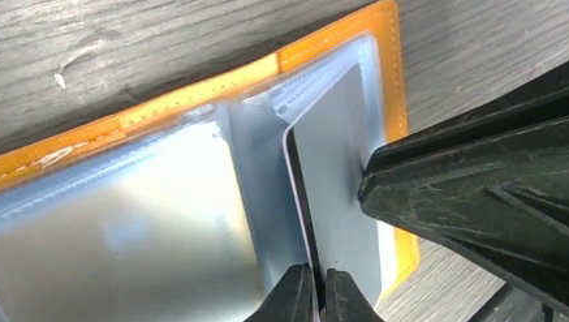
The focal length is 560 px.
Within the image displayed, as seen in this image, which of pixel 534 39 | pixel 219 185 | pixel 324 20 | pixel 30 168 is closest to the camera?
pixel 30 168

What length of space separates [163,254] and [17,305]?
33 millimetres

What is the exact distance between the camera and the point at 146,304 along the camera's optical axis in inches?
5.21

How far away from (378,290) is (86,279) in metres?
0.10

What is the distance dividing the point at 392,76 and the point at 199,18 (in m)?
0.07

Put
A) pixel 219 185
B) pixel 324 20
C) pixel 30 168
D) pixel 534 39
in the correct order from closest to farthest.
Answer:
pixel 30 168 < pixel 219 185 < pixel 324 20 < pixel 534 39

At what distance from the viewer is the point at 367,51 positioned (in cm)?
17.5

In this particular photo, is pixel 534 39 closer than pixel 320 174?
No

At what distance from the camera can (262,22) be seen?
0.494 feet

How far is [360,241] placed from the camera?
172mm

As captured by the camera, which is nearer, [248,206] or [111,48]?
[111,48]

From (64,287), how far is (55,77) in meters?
0.04

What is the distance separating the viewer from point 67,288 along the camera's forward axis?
0.12 meters

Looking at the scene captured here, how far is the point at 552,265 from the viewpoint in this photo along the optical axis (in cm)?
15.7

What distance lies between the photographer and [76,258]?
4.72 inches

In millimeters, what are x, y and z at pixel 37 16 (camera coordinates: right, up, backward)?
(-47, 28, -114)

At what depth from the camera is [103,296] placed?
125 mm

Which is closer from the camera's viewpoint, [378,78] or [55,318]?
[55,318]

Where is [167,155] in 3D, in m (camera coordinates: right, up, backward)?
(-0.026, 0.001, -0.132)

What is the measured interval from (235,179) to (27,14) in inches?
2.30

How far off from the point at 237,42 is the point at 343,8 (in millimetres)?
40

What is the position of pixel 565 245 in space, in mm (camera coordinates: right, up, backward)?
(80, -24, -153)

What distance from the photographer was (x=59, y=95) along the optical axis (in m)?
0.12
